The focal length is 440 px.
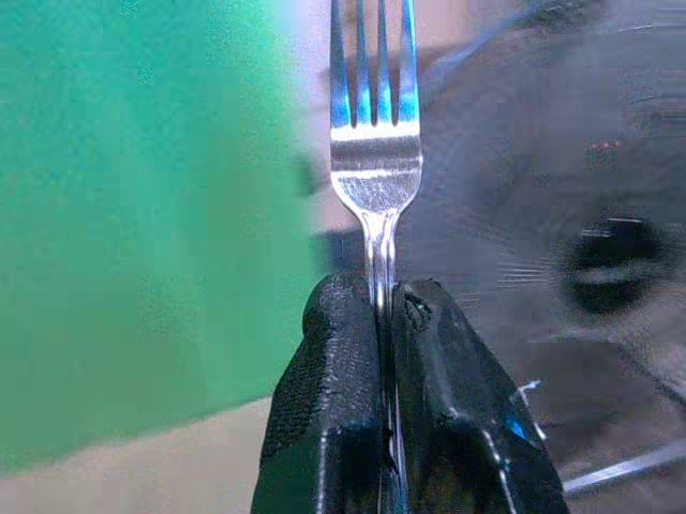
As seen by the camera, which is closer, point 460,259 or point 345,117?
point 345,117

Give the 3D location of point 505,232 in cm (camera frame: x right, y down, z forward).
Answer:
(12.9, -1.9, 35.5)

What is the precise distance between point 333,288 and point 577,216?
334mm

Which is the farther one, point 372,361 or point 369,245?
point 369,245

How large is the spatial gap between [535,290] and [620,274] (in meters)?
0.078

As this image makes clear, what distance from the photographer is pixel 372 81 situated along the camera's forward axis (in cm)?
11.8

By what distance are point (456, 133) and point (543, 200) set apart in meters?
0.093

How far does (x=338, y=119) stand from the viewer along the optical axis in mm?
117

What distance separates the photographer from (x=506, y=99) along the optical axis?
32.3cm

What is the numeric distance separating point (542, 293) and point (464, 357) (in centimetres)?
34.3

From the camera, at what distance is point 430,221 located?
345 mm

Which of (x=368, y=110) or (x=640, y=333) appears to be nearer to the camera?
(x=368, y=110)

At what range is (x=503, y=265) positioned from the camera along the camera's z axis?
0.363 m

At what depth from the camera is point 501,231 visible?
355 mm

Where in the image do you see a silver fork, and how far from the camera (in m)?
[374, 161], 0.113 m

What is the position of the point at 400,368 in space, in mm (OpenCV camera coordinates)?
(9, 19, 74)

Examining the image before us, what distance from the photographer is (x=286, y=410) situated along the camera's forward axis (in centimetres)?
6.3

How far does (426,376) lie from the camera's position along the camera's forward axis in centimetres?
6.3
